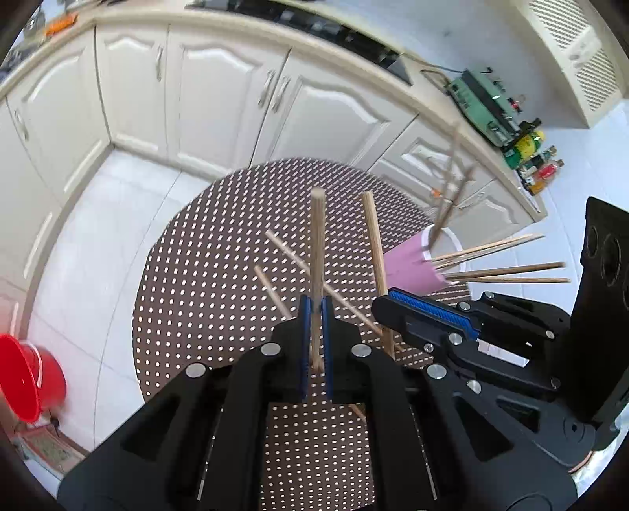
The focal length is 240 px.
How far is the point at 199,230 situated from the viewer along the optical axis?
0.266 meters

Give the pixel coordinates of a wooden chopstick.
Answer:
(317,252)

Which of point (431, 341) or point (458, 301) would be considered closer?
point (431, 341)

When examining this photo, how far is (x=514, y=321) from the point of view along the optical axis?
9.3cm

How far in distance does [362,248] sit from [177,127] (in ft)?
2.794

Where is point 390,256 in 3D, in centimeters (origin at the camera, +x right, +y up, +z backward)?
(9.8, -1.7, -30.6)

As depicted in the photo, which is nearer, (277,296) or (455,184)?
(277,296)

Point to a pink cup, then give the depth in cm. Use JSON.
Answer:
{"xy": [409, 267], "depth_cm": 26.9}

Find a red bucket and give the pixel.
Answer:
(28, 377)

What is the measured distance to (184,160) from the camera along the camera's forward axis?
2.997 feet

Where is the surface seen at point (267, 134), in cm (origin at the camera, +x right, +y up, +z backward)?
(-16.2, 36.9, -75.0)

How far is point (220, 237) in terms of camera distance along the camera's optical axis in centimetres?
27.4

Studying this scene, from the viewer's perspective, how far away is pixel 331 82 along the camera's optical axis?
55.2 cm

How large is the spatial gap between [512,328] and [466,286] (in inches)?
15.30

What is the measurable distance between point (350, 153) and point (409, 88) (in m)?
0.301

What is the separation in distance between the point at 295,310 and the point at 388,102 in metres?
0.599

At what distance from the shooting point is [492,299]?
0.109 meters

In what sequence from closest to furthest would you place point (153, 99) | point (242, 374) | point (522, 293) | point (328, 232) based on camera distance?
point (242, 374) → point (328, 232) → point (153, 99) → point (522, 293)

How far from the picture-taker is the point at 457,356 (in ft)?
0.234

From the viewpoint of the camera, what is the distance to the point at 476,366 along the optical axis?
0.204 ft
